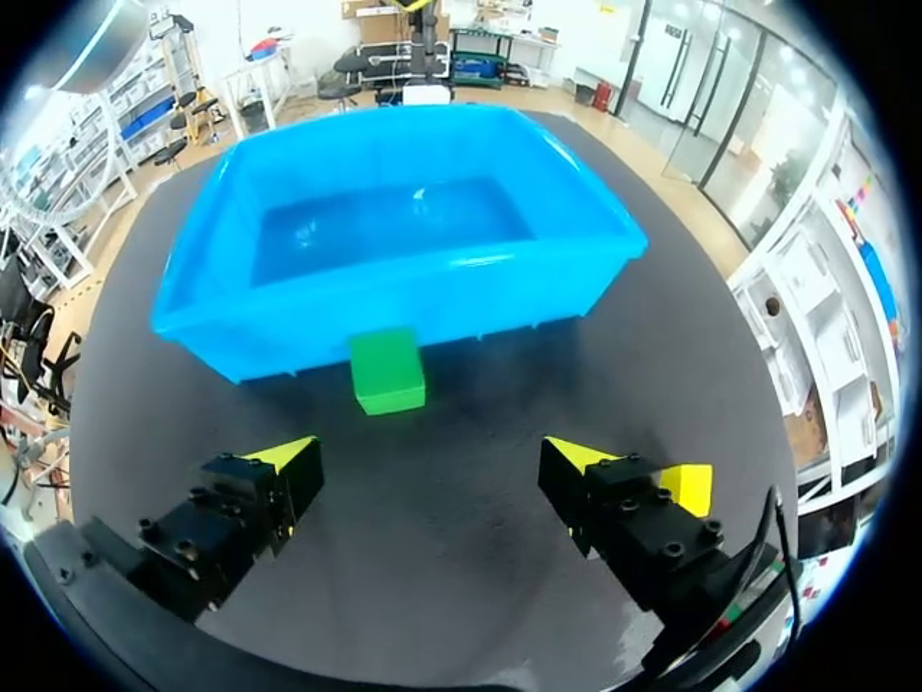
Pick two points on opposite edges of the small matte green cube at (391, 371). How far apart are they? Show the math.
True size ≈ 3.0 cm
Edge pixels: (351, 378), (422, 366)
Apparent size = √((422 - 351)² + (378 - 366)²) = 72 px
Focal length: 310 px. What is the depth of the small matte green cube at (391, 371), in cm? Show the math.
Depth = focal length × true size / apparent size = 310 × 3.0 / 72 = 12.9 cm
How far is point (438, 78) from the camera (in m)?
2.061
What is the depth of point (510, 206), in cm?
22.3
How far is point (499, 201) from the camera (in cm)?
22.7
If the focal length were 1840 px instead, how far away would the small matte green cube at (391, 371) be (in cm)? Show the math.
Depth = focal length × true size / apparent size = 1840 × 3.0 / 72 = 76.7 cm
